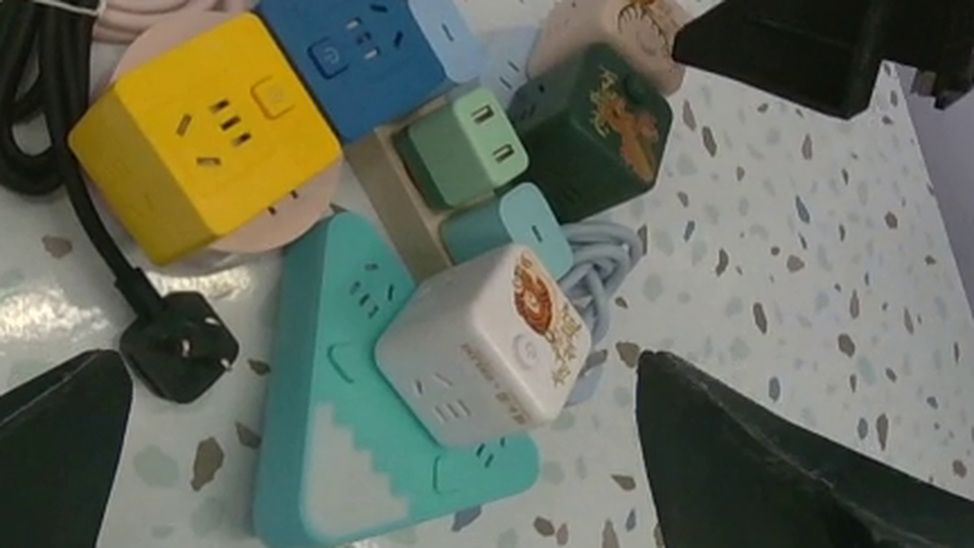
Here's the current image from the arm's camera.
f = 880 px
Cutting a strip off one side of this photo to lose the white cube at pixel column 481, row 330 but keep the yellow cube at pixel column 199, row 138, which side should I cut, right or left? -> Right
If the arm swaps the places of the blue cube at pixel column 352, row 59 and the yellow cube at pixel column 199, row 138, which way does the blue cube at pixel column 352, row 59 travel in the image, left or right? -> Left
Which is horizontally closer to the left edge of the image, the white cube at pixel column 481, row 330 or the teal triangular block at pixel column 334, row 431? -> The teal triangular block
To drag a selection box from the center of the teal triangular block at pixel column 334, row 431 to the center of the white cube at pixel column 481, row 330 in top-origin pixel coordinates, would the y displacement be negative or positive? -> Negative
